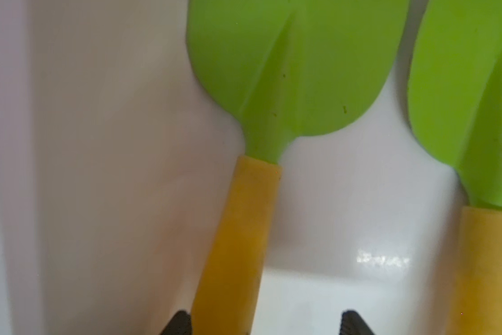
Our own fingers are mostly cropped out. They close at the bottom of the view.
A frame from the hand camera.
Prompt: How far does the hand have to reach forward to get level with the shovel at 297,11?
A: 15.9 cm B: 8.6 cm C: 4.6 cm
Response: C

Prompt: Relative to where the hand is now, is the shovel at 297,11 left or right?
A: left B: right
Response: B

